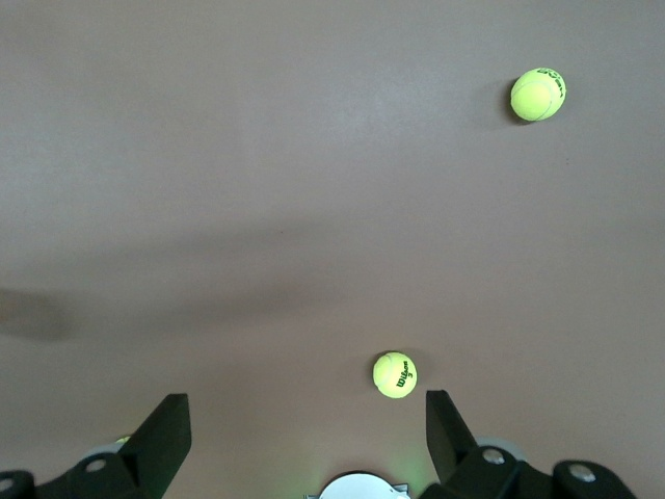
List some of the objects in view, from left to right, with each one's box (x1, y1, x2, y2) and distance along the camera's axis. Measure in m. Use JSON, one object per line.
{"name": "yellow tennis ball", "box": [373, 351, 417, 398], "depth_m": 0.615}
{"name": "yellow tennis ball", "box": [511, 68, 566, 122], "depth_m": 0.523}

